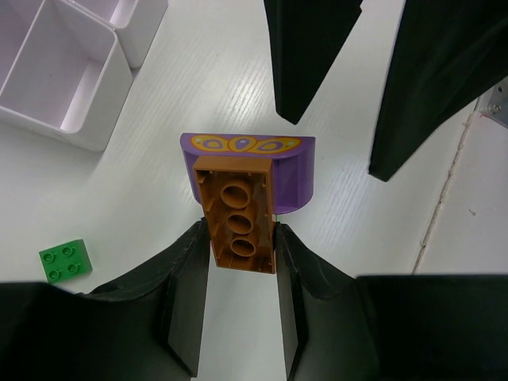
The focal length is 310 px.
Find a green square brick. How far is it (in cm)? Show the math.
Location: (64, 260)
Endpoints: (60, 245), (71, 277)
Size in the image = sqrt((71 - 60)**2 + (277 - 245)**2) = 34 px
Physical size ~ 3.0 cm
Distance from the camera = focal length * physical size / size in the image = 310 * 3.0 / 34 = 27.4 cm
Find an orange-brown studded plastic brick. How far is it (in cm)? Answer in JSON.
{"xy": [236, 203], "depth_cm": 13.4}
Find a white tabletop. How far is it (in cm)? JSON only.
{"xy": [198, 87], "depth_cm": 33.1}
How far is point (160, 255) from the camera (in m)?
0.101
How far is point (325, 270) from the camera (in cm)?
8.8
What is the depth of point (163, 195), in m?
0.313
